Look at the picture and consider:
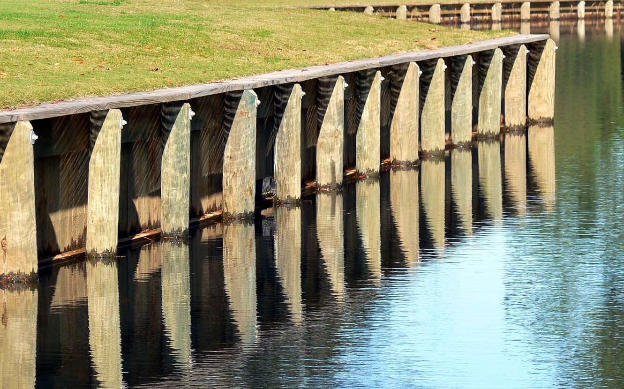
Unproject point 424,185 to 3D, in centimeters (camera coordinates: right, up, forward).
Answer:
(205, 16, 2352)

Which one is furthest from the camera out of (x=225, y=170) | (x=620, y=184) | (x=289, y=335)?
(x=620, y=184)

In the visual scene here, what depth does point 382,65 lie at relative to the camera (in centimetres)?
2378

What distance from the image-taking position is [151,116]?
1820cm

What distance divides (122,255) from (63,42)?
7.06 m

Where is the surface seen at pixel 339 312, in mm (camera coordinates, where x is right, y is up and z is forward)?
(311, -1333, 14500)

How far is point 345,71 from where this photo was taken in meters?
22.4

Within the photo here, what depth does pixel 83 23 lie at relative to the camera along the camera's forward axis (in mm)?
26562

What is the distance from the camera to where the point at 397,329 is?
13.8 m

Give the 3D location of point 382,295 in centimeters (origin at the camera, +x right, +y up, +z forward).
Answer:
(84, -121, 1534)

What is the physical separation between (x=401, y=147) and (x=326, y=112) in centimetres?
330

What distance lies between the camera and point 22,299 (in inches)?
583

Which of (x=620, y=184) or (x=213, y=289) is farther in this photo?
(x=620, y=184)

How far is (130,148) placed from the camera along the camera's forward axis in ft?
59.5

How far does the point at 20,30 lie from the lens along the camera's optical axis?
77.9ft

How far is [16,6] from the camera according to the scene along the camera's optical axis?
2859cm

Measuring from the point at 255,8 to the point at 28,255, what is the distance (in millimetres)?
27113

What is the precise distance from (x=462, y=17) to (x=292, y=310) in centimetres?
5915

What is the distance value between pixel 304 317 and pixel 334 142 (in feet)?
26.7

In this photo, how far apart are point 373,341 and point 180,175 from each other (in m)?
5.67

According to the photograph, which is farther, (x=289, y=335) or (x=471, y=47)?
(x=471, y=47)

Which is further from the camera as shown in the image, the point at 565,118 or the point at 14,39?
the point at 565,118

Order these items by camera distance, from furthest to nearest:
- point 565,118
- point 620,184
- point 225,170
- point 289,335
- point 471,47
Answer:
point 565,118, point 471,47, point 620,184, point 225,170, point 289,335
